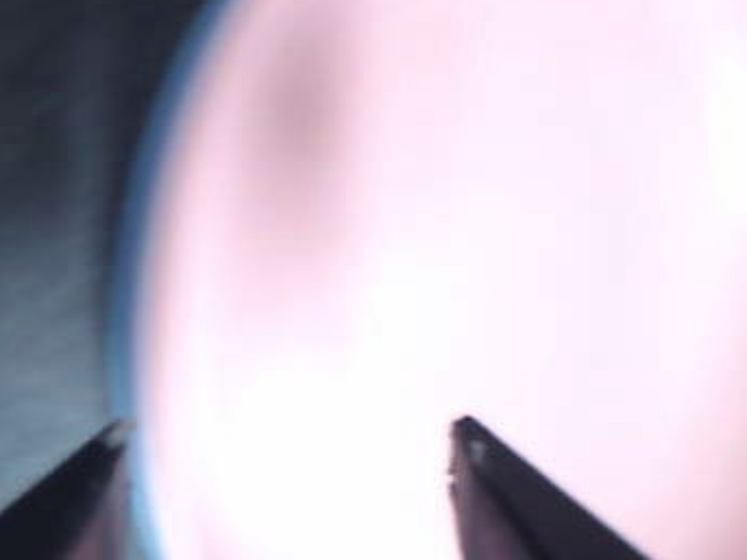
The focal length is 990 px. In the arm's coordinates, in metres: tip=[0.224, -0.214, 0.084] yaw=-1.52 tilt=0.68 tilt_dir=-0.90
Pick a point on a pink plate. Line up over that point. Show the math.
Pink plate: pixel (506, 238)
Going straight down, the gripper lands at: (94, 383)
Error right in the image ≈ 0.093 m
Error up in the image ≈ 0.025 m
Image right, in the arm's axes = (cos(yaw), sin(yaw)) = (cos(-1.52), sin(-1.52)) = (0.051, -0.999)
Image up, in the arm's axes = (-sin(yaw), cos(yaw)) = (0.999, 0.051)
Move = error right * image right + error up * image up = 0.093 * (0.051, -0.999) + 0.025 * (0.999, 0.051) = (0.030, -0.092) m
New position = tip + move = (0.224, -0.214) + (0.030, -0.092) = (0.254, -0.306) m
Distance to move = sqrt(0.030^2 + (-0.092)^2) = 0.097 m
Lined up before moving (within 0.02 m)? 0.097 >= 0.02, so no
